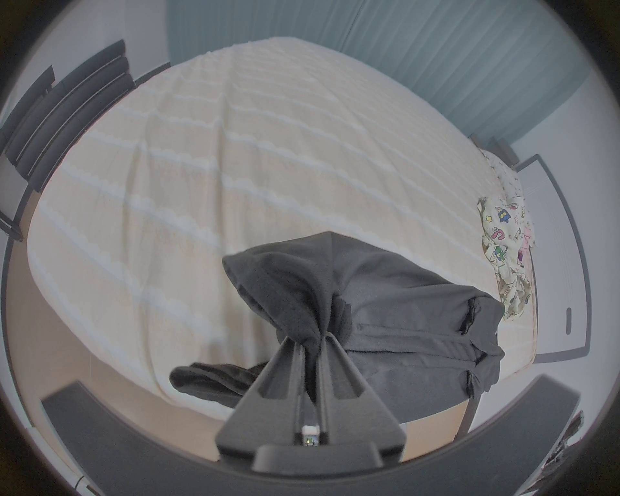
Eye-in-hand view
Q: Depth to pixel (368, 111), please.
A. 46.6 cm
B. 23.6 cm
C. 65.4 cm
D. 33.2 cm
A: D
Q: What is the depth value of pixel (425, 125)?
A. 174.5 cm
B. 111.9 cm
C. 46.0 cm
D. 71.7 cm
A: C
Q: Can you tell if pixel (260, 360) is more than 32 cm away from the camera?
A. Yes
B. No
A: B
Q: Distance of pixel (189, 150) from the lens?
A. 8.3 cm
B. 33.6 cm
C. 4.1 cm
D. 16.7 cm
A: D
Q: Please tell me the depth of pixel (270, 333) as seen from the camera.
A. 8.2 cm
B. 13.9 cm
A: B
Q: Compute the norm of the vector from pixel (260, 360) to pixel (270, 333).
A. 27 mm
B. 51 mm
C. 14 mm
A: A
